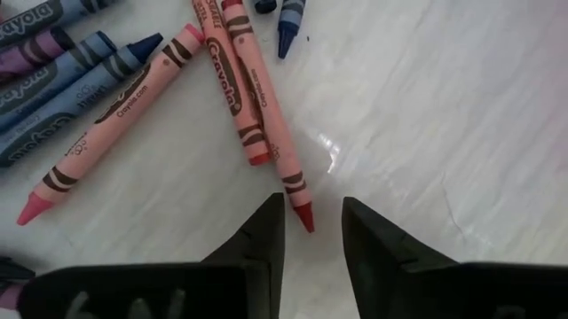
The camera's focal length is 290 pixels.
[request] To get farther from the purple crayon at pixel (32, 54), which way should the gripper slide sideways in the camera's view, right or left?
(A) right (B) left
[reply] (A)
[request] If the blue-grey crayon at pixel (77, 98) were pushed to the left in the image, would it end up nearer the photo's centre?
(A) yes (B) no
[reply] (B)
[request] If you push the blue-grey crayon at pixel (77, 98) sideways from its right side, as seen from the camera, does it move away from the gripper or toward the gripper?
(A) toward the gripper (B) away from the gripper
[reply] (B)
